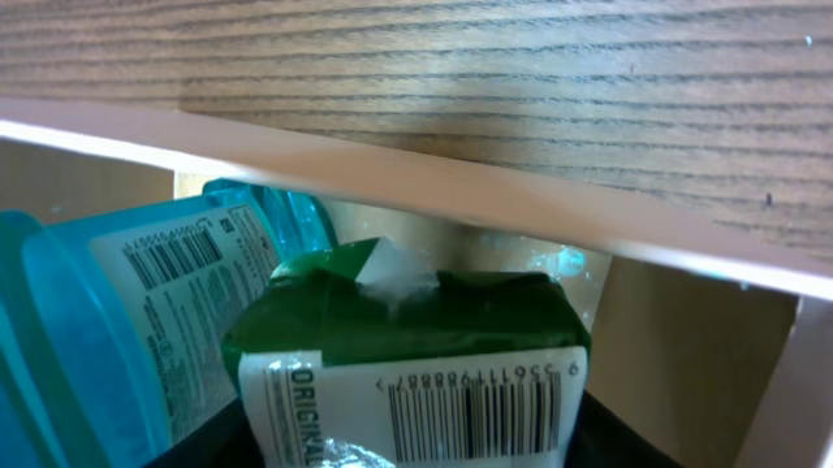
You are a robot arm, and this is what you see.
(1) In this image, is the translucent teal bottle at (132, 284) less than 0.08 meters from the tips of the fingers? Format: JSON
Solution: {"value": true}
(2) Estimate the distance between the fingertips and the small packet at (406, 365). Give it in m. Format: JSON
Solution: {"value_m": 0.036}
